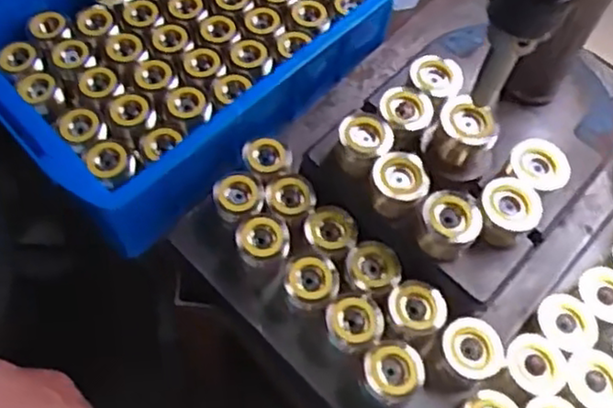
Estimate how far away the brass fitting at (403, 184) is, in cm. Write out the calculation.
Endpoints: (396, 151), (396, 218)
True size: about 5.0 cm
Apparent size = 218 - 151 = 67 px
Focal length: about 680 px
Distance from the camera = focal length * true size / apparent size = 680 * 5.0 / 67 = 50.7 cm
